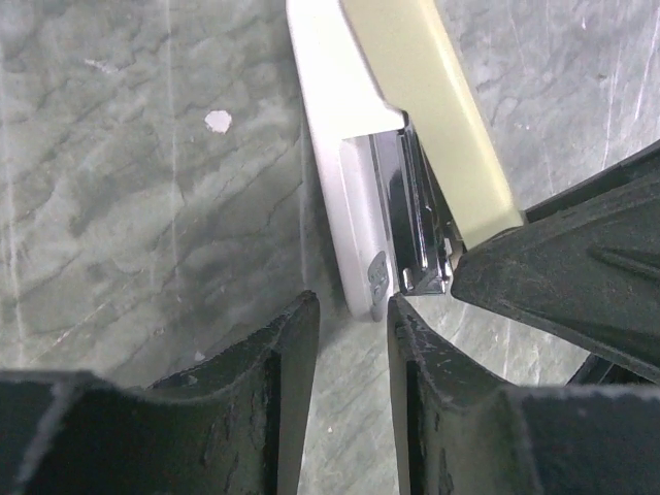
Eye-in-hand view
The estimated depth of point x=267, y=208 from the camera is 0.141 metres.
Measured point to point, point x=545, y=443 and point x=212, y=240 are 0.115 metres apart.
In this image, the depth of point x=480, y=171 is roughly 0.113 metres.
Measured in 3D, the distance from point x=471, y=167 to point x=242, y=332 is 0.085 metres.
The camera's distance to point x=212, y=240 comes out to 0.133 metres.
Checking point x=471, y=167 against point x=242, y=332, the farther from the camera turns out to be point x=242, y=332.
